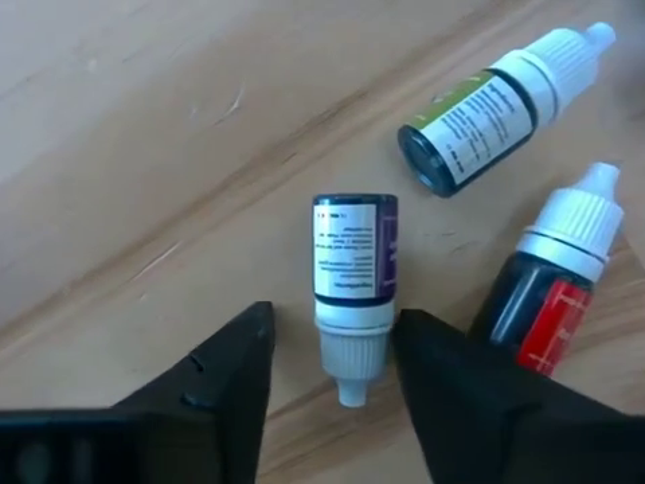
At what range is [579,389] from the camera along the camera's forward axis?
0.383 ft

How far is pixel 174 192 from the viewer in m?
0.110

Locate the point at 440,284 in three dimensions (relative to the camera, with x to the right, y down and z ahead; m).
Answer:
(0.030, 0.011, 0.114)

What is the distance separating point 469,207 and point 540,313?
0.103 ft

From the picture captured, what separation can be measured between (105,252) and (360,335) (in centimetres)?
6.9

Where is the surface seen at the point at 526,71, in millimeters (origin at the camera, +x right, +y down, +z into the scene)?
(42, -35, 93)

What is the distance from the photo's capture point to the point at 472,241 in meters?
0.113

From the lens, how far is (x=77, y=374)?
0.112 metres

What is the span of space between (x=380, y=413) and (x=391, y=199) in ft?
0.189

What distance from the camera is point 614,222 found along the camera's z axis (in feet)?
0.323

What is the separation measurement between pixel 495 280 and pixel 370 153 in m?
0.045

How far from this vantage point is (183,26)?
0.354 feet

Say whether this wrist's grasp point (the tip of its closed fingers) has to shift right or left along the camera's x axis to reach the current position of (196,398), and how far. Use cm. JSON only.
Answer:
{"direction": "left", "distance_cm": 2.1}

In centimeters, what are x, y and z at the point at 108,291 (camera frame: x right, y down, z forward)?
(-5.7, 1.3, 11.1)

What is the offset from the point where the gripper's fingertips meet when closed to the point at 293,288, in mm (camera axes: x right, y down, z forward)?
(-11, -8, 3)

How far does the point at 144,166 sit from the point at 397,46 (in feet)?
0.233

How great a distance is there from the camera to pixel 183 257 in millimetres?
111

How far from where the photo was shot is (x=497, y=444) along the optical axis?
64 mm

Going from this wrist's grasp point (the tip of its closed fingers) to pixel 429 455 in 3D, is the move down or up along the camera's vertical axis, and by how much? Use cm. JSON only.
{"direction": "down", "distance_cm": 2.2}

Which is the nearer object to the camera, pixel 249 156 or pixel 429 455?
pixel 429 455

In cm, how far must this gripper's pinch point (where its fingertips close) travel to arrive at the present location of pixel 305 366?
1.5

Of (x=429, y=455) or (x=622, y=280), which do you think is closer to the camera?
(x=429, y=455)

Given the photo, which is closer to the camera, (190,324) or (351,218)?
(351,218)

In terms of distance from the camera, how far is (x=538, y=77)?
0.093 metres

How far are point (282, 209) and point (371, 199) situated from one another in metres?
0.028
